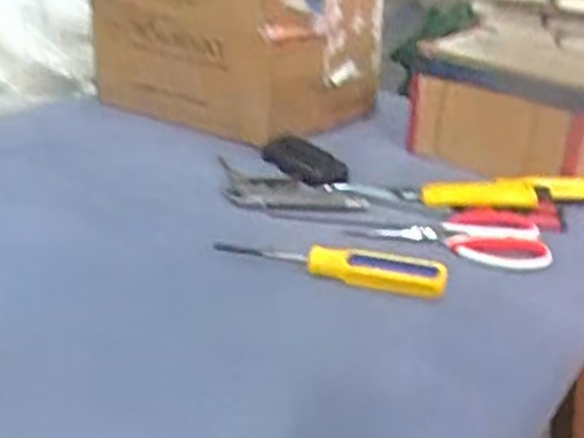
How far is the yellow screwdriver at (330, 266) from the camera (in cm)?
63.8
